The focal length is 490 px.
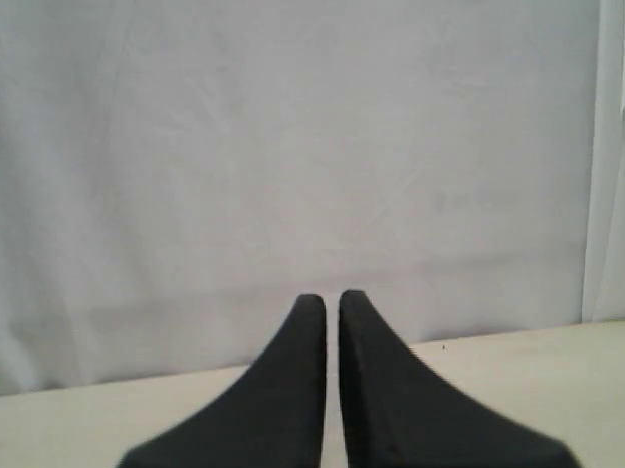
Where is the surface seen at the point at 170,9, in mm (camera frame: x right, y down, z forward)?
(-182, -288, 628)

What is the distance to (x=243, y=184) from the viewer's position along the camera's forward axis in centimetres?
69.2

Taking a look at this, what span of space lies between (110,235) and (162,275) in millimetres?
94

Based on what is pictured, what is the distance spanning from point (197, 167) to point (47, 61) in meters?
0.236

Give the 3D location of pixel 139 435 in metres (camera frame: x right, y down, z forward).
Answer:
(-0.217, 0.252, 0.638)

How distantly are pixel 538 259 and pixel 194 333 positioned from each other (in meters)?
0.516

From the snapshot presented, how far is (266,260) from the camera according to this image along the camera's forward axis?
0.726 metres

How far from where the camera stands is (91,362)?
78.8 cm

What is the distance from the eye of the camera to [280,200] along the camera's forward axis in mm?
697

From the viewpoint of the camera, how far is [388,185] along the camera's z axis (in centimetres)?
68.6

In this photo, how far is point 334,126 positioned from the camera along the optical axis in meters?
0.664

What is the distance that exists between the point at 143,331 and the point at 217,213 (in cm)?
22.6

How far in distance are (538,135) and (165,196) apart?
0.516 meters

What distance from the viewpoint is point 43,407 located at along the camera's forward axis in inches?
28.92

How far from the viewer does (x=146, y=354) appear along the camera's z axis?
2.560 ft

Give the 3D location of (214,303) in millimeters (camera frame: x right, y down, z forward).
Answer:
(-147, 105, 750)

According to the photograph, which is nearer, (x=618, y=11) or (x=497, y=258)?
(x=618, y=11)

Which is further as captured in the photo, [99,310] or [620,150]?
[99,310]

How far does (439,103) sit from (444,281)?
254 millimetres

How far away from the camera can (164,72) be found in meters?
0.651

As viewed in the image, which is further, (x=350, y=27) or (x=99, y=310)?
(x=99, y=310)
